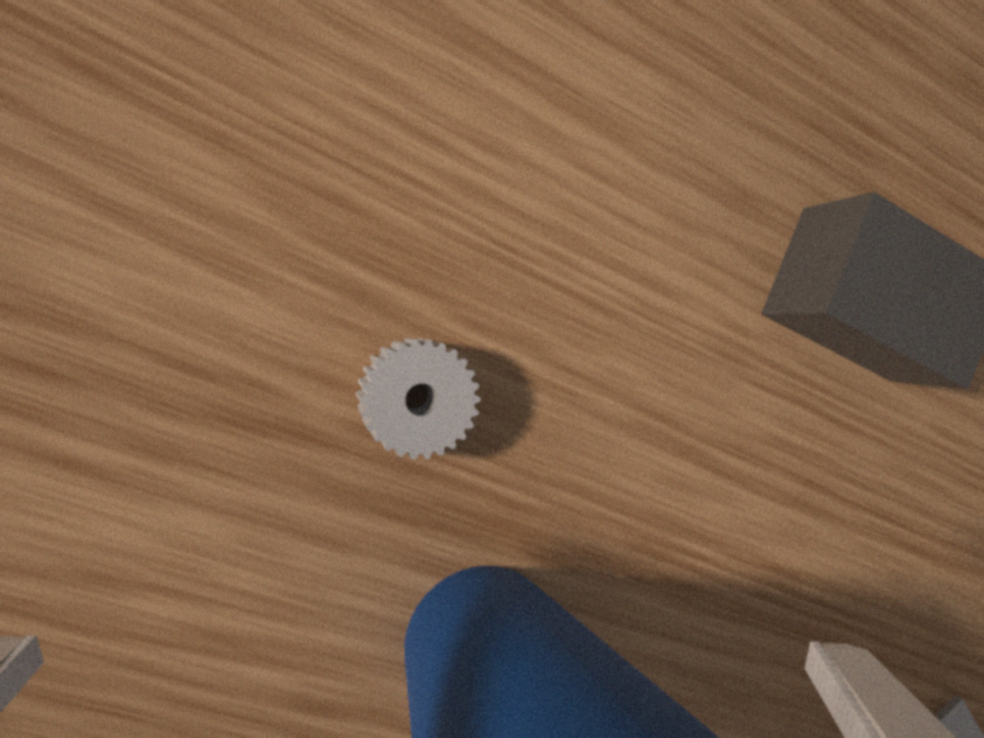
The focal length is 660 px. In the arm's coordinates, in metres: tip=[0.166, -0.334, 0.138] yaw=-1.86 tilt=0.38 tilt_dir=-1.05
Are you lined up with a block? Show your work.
Block: pixel (883, 291)
Spot straight below the gripper: (368, 485)
Error right in the image ≈ 0.149 m
Error up in the image ≈ 0.056 m
Image right, in the arm's axes = (cos(yaw), sin(yaw)) = (cos(-1.86), sin(-1.86)) = (-0.285, -0.958)
Image up, in the arm's axes = (-sin(yaw), cos(yaw)) = (0.958, -0.285)
Move = error right × image right + error up × image up = 0.149 × (-0.285, -0.958) + 0.056 × (0.958, -0.285) = (0.011, -0.159) m
Goal = tip + move = (0.166, -0.334) + (0.011, -0.159) = (0.177, -0.493) m
Length of the move = √(0.011² + (-0.159)²) = 0.159 m
Lined up (within 0.02 m)? 0.159 ≥ 0.02, so no
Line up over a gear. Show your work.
Gear: pixel (439, 403)
Spot straight below the gripper: (368, 485)
Error right in the image ≈ 0.018 m
Error up in the image ≈ 0.024 m
Image right, in the arm's axes = (cos(yaw), sin(yaw)) = (cos(-1.86), sin(-1.86)) = (-0.285, -0.958)
Image up, in the arm's axes = (-sin(yaw), cos(yaw)) = (0.958, -0.285)
Move = error right × image right + error up × image up = 0.018 × (-0.285, -0.958) + 0.024 × (0.958, -0.285) = (0.018, -0.024) m
Goal = tip + move = (0.166, -0.334) + (0.018, -0.024) = (0.184, -0.358) m
Length of the move = √(0.018² + (-0.024)²) = 0.030 m
Lined up before the move (within 0.02 m)? 0.030 ≥ 0.02, so no
